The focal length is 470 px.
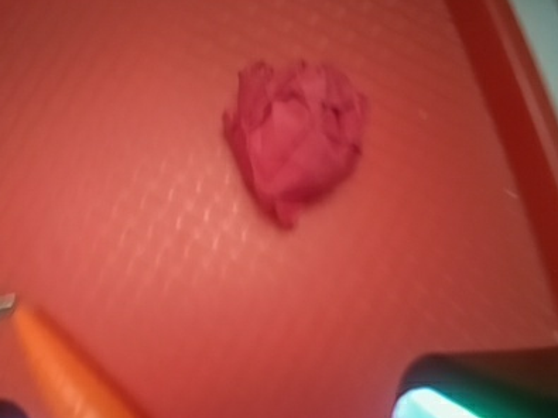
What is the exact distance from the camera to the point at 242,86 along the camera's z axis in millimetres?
202

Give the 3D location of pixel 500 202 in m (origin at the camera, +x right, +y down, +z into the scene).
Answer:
(0.094, -0.003, 0.206)

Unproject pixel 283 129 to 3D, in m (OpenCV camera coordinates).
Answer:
(0.002, -0.032, 0.192)

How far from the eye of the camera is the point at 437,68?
215mm

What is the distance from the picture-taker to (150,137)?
0.197 metres

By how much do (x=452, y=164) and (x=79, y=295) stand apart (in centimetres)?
16.5

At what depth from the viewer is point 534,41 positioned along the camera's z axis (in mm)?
230

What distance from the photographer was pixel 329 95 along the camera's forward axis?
0.198 meters

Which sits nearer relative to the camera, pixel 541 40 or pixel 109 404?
pixel 109 404

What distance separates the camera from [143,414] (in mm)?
173

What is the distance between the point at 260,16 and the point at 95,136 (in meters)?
0.089

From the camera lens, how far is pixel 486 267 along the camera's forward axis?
7.88 inches

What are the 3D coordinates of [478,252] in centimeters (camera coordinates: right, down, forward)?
(8.3, 1.8, 20.1)

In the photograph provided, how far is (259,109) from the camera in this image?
19.6 cm

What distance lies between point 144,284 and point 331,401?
89 millimetres

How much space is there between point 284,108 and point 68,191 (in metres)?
0.095

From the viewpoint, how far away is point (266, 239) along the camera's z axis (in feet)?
0.633

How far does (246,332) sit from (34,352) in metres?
0.083

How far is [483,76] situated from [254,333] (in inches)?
5.75
